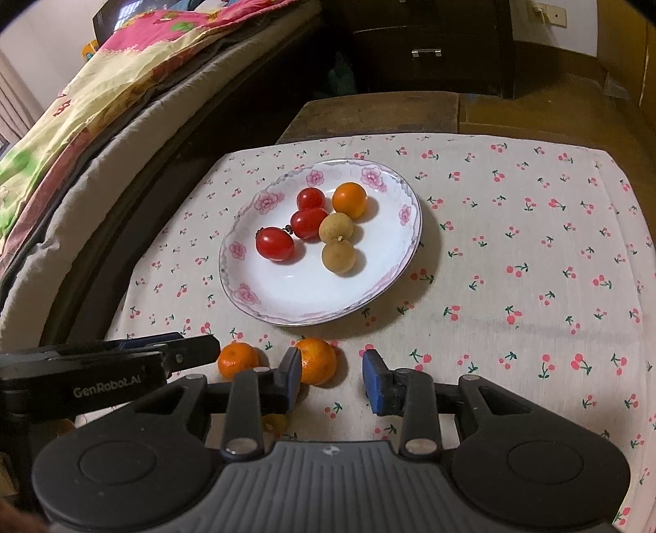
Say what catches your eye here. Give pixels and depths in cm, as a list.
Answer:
- fruit plate (287, 295): 26.0 cm

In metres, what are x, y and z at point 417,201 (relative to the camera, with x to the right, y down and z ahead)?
(0.070, -0.067, 0.234)

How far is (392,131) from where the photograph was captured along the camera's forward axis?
1.212ft

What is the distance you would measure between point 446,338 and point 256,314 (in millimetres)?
141

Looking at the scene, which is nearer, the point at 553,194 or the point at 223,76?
the point at 553,194

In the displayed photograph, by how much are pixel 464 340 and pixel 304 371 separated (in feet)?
0.379

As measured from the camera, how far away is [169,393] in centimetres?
7.7

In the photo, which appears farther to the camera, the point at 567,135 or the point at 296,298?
the point at 567,135

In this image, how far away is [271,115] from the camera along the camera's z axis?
0.584m

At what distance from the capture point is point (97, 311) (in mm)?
312

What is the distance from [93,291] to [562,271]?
1.654 feet

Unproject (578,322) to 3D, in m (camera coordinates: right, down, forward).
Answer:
(0.185, 0.028, 0.171)

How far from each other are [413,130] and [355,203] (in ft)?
0.611

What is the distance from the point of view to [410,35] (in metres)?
0.670

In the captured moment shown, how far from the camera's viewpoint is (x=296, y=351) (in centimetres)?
13.4

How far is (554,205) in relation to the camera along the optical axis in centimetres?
22.4

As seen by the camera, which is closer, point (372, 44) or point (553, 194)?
point (553, 194)

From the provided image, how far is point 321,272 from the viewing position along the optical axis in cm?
26.5
